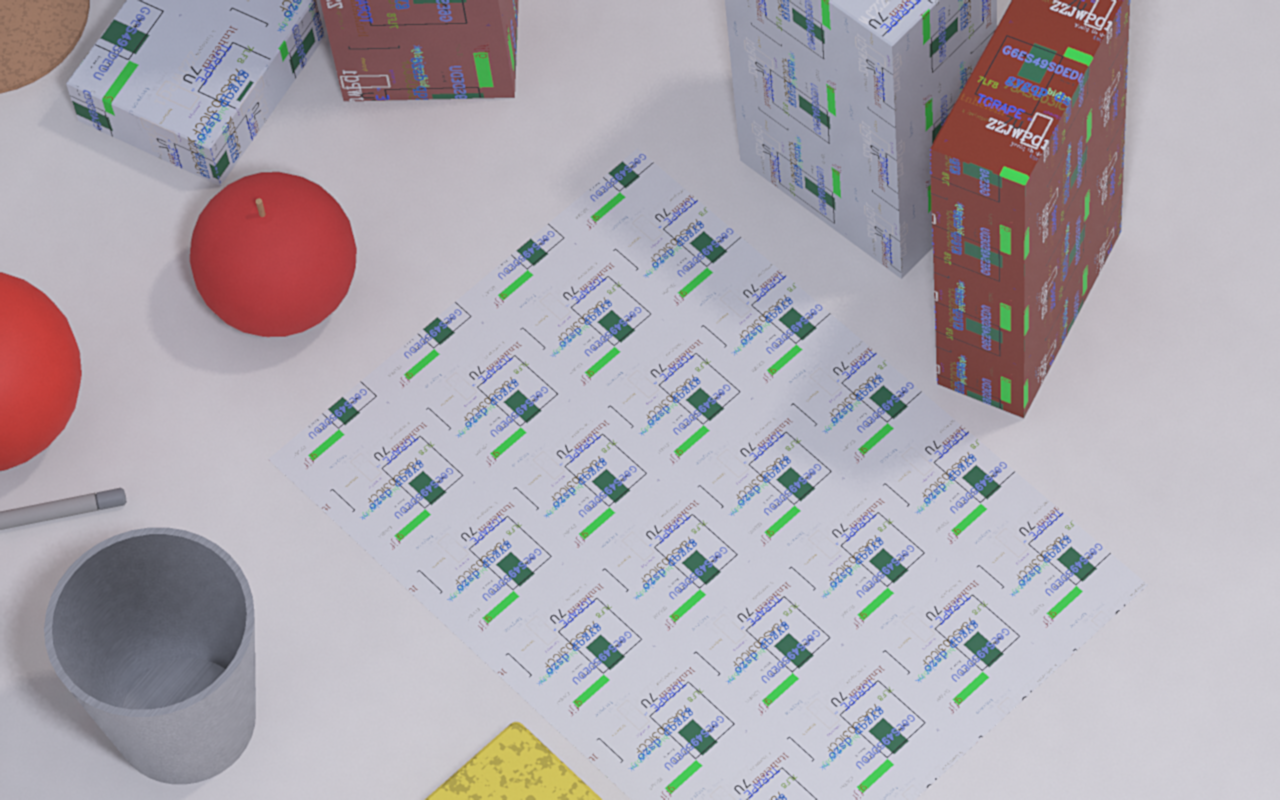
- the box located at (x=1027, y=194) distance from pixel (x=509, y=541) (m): 0.28
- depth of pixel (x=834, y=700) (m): 1.82
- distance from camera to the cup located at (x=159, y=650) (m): 1.84
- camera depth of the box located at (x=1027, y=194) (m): 1.73
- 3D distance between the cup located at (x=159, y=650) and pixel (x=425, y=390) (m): 0.16
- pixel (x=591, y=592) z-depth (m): 1.85
